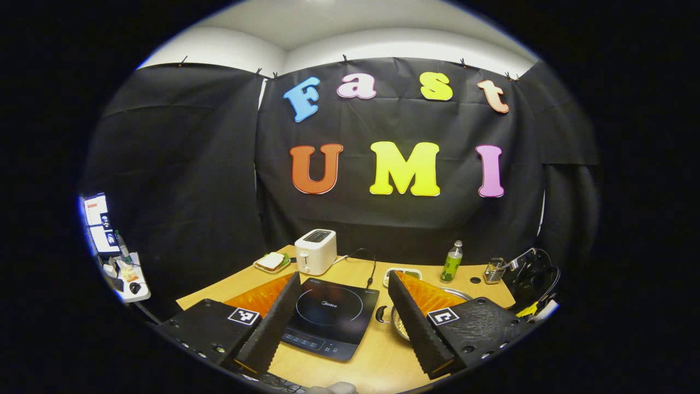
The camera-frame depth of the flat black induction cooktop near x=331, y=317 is 14.3 inches.
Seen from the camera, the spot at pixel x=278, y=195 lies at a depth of 37.8 inches.
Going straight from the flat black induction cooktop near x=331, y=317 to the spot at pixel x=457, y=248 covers 19.5 inches.
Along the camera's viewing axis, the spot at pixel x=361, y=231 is 33.7 inches out.
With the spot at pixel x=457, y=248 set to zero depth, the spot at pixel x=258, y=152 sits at 17.7 inches.
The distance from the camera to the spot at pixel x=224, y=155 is 30.4 inches.
